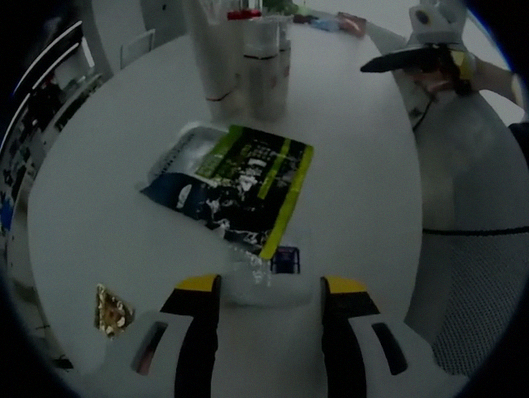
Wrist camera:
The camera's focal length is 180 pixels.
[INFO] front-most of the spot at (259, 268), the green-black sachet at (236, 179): spot at (259, 268)
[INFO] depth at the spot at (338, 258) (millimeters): 130
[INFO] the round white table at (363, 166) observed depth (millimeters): 170
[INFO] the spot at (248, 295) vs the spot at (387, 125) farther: spot at (387, 125)
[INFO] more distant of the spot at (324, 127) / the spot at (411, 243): spot at (324, 127)
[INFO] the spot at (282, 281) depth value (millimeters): 123
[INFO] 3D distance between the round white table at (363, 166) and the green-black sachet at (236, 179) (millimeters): 136
